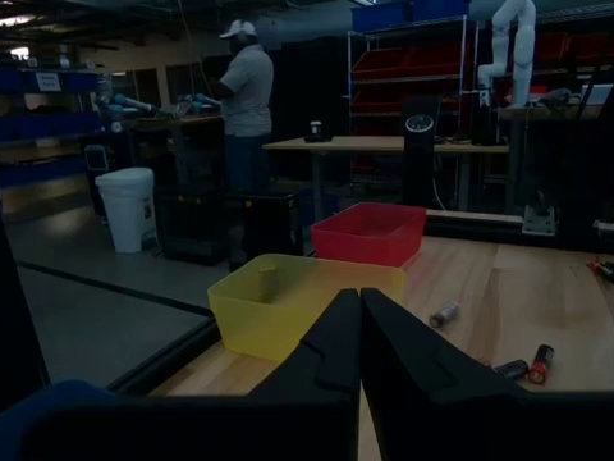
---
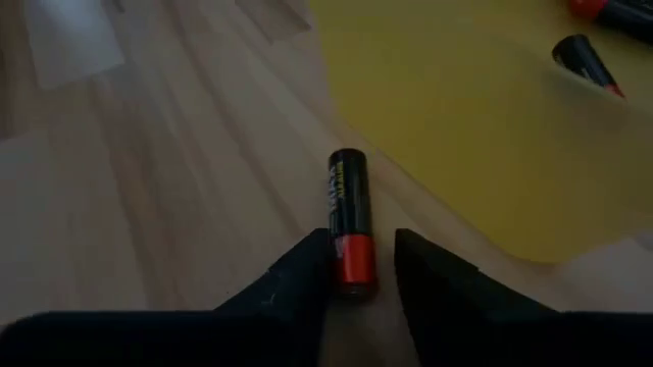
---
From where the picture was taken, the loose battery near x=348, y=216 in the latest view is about 10 cm away.
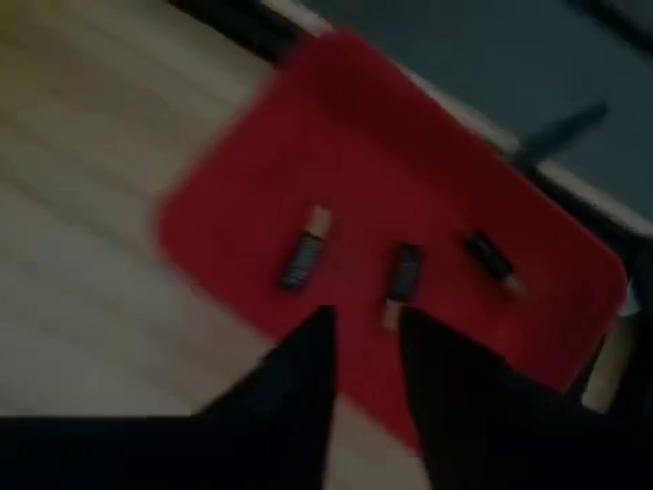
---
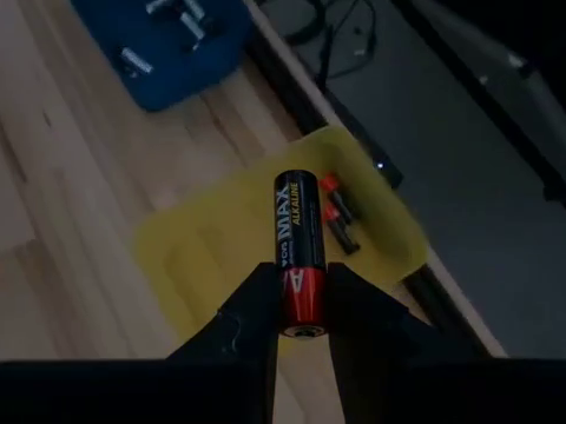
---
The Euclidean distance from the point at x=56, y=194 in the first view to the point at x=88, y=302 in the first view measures 231 cm.
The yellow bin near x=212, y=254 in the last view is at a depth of 32 cm.
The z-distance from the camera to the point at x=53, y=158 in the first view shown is 382 cm.
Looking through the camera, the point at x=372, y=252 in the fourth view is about 33 cm away.
